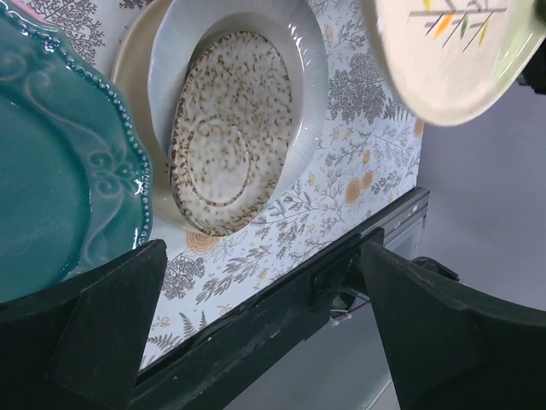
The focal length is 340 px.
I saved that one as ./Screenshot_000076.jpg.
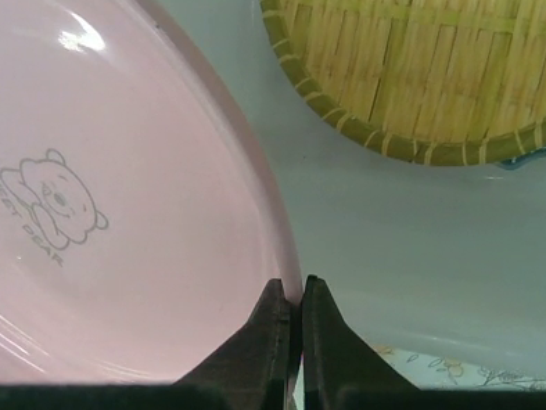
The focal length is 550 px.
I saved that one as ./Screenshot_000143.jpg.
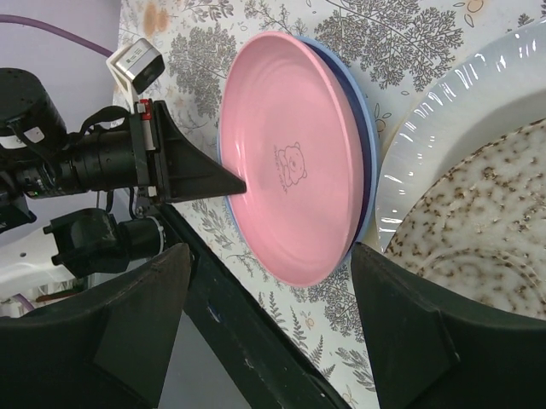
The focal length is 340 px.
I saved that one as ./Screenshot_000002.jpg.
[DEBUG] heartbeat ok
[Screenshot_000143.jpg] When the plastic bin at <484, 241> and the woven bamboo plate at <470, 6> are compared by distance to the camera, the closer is the woven bamboo plate.
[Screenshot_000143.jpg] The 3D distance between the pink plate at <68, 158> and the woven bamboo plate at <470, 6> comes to 17.0 cm.
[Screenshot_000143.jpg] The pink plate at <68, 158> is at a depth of 17.1 cm.
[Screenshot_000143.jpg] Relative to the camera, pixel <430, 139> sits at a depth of 23.3 cm.
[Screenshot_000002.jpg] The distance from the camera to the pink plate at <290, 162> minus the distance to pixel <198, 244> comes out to -17.3 cm.
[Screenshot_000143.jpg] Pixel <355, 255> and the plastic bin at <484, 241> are 7.5 cm apart.
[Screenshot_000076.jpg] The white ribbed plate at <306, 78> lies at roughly 30.5 cm from the camera.
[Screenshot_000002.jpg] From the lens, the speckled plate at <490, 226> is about 17.1 cm away.
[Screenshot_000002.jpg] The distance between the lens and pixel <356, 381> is 29.4 cm.
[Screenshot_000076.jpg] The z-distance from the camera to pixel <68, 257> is 19.5 cm.
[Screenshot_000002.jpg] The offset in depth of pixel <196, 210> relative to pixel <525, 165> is 29.0 cm.
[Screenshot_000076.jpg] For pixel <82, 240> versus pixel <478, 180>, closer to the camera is pixel <82, 240>.
